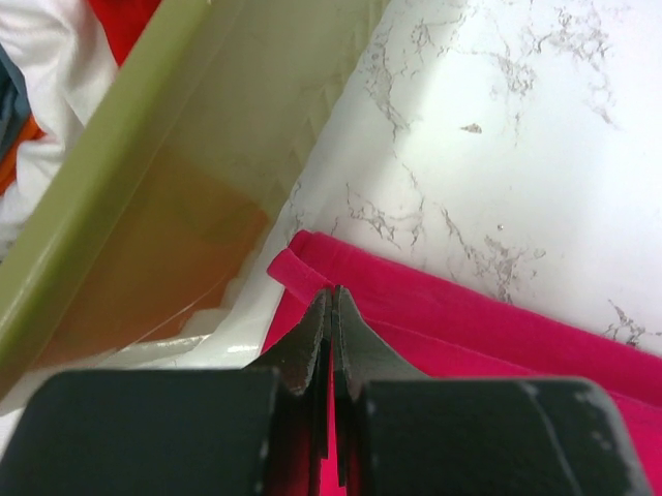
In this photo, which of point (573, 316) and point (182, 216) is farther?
point (573, 316)

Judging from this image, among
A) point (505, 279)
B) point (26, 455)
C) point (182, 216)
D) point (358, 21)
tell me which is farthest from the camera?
point (505, 279)

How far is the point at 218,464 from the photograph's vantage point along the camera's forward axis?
1.16 inches

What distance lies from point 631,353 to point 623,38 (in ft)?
0.607

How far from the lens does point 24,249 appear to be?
0.071m

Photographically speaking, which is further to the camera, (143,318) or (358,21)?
(358,21)

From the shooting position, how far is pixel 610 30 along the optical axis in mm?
243

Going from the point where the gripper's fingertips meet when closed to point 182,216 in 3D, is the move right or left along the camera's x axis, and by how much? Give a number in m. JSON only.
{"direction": "left", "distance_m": 0.045}

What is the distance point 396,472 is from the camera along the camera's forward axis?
0.029m

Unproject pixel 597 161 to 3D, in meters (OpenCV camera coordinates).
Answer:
(0.149, -0.050, 0.230)

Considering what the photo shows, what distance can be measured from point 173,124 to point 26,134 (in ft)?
0.336

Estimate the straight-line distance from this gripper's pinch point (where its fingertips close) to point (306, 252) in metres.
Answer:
0.090

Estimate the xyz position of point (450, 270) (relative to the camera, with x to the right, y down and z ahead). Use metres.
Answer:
(0.064, 0.012, 0.228)

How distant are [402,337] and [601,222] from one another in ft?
0.419

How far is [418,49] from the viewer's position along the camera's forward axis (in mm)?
256

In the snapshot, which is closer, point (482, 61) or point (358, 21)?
point (358, 21)

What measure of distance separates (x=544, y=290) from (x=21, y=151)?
0.247m

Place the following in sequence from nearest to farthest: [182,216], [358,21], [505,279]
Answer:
[182,216] < [358,21] < [505,279]

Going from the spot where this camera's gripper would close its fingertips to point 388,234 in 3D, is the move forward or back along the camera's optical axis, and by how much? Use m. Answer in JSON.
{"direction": "forward", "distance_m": 0.087}

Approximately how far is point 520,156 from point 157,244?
0.206 metres

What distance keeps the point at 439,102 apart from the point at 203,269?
0.574ft

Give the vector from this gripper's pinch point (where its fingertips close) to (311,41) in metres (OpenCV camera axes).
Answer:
(-0.008, -0.097, 0.004)

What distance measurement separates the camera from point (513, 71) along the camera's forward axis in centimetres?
24.6

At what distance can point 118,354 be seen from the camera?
0.127 metres

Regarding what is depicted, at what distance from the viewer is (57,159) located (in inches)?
5.33

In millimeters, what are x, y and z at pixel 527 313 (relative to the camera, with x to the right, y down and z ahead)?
(102, 34, 216)

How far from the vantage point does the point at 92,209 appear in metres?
0.075
